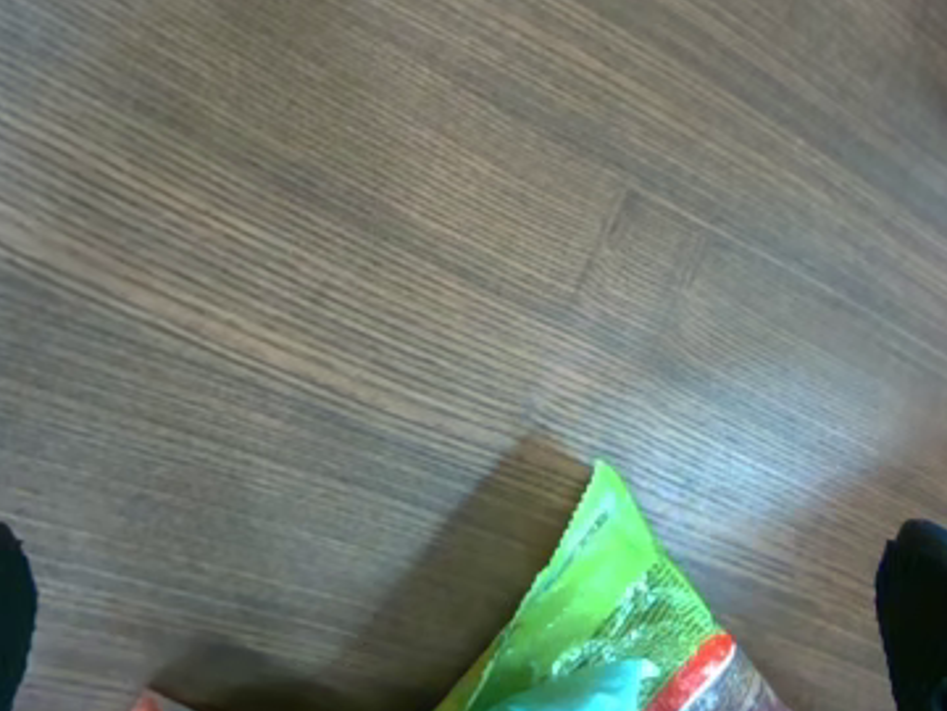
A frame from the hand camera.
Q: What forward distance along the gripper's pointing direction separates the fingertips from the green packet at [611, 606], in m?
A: Approximately 0.120 m.
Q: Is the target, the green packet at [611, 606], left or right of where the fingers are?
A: Right.
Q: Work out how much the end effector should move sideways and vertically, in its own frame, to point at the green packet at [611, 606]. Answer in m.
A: 0.048 m to the right, 0.138 m down.
